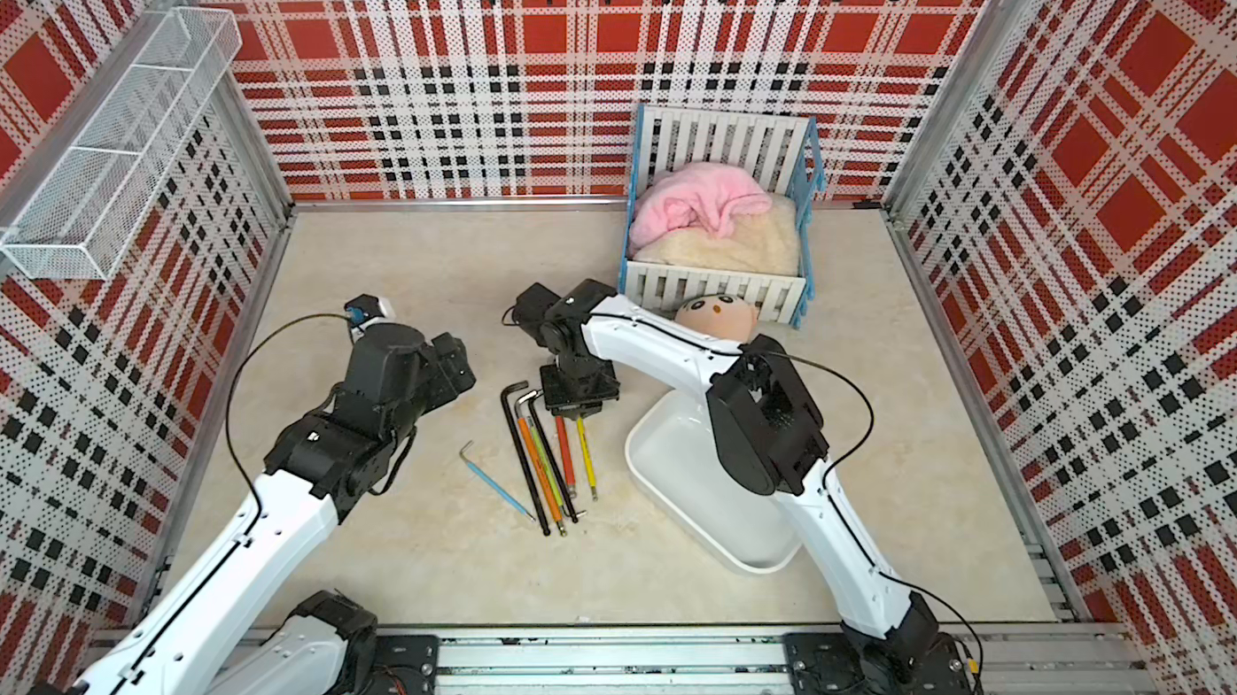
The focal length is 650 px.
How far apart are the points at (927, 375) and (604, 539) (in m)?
0.566
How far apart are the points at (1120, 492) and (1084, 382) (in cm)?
13.3
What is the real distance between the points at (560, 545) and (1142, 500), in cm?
68.9
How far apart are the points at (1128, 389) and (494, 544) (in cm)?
79.5
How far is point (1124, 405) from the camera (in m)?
0.777
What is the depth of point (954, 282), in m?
1.112
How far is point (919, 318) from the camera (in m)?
1.083
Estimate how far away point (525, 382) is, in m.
0.992
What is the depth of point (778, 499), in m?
0.617
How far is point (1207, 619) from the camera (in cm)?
68.3
